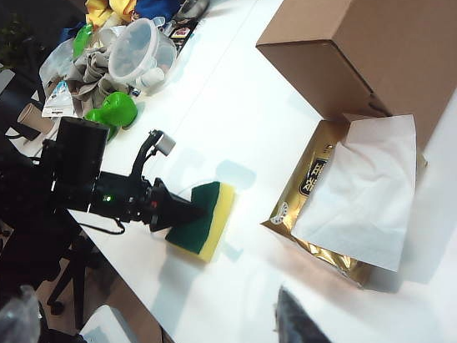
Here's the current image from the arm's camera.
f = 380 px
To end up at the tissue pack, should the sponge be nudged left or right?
Right
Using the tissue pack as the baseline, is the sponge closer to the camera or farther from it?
Farther
